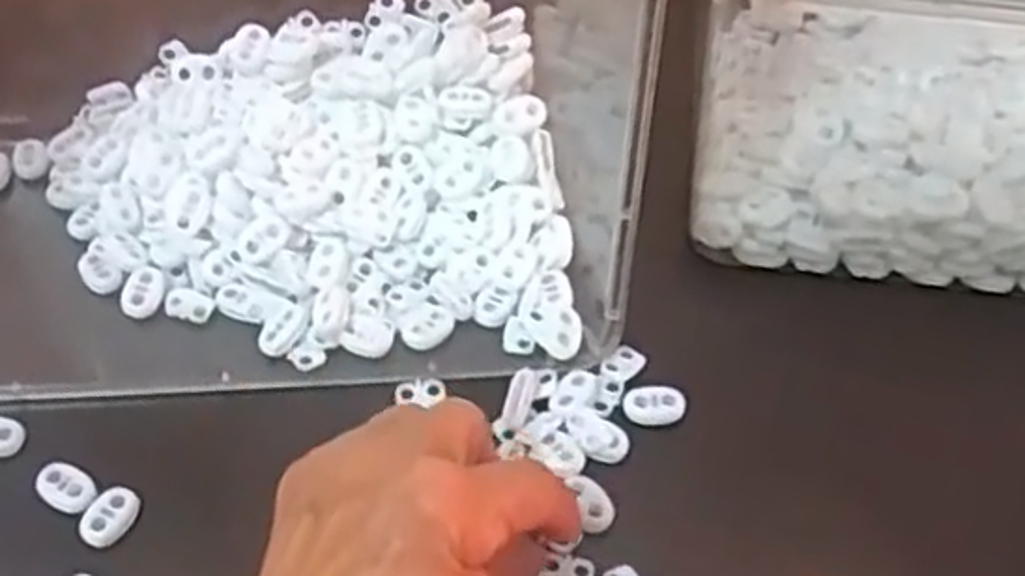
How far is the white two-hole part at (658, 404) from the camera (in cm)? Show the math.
Opposite edges: (622, 406), (686, 406)
Real span ≈ 2.4 cm
Span in the image = 686 - 622 = 64 px
Focal length ≈ 1100 px
Distance = focal length * real span / span in the image = 1100 * 2.4 / 64 = 41.2 cm
